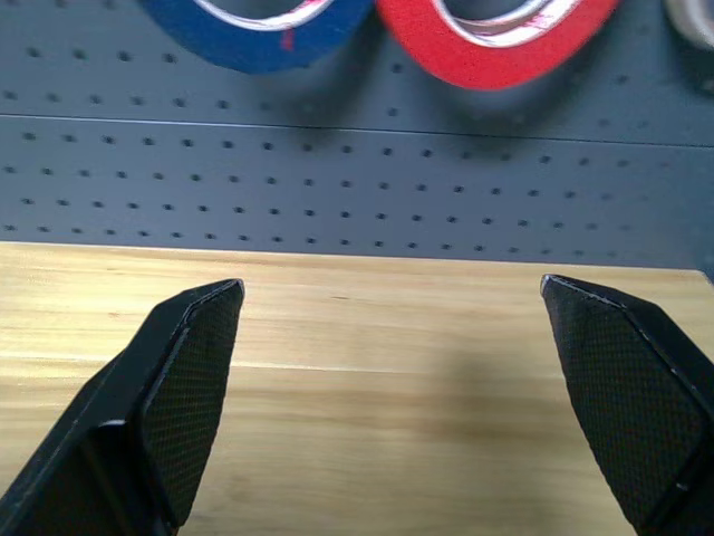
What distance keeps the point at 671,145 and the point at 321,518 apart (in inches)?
11.21

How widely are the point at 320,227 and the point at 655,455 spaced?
0.256 meters

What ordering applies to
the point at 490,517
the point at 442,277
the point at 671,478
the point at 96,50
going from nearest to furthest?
the point at 671,478 → the point at 490,517 → the point at 96,50 → the point at 442,277

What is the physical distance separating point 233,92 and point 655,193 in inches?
10.78

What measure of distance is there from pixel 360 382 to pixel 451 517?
3.00 inches

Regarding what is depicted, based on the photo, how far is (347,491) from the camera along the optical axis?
0.194m

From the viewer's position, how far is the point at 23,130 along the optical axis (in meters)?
0.263

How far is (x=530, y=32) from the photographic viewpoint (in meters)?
0.198

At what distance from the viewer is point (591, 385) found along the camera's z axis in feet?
0.269

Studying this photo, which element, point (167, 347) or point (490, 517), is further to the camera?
point (490, 517)

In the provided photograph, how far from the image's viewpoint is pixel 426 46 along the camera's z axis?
7.73 inches

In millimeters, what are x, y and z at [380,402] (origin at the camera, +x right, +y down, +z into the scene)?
(15, 69, 225)

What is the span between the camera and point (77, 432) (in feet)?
0.184

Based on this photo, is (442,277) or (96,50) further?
(442,277)

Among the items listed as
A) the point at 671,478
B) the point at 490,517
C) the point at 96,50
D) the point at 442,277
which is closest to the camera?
the point at 671,478

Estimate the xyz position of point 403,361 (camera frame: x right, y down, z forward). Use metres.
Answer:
(0.029, 0.052, 0.244)

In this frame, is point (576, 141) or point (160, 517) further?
point (576, 141)

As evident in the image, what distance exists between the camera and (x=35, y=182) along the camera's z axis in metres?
0.288

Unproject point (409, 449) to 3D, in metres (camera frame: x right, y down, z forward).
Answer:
(0.028, 0.086, 0.208)

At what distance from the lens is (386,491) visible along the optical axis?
0.194m

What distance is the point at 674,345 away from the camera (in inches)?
2.65

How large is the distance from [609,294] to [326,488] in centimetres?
15.8

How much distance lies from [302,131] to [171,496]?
0.752ft
